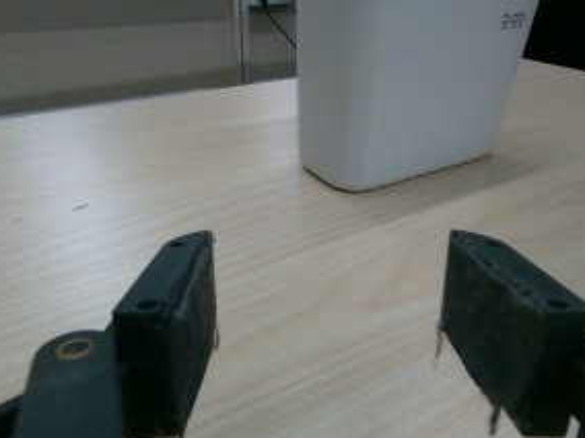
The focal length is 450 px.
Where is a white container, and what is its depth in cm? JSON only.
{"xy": [415, 81], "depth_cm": 25.0}
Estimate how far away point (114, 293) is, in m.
0.196
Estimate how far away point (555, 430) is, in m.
0.073
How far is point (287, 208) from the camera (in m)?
0.262
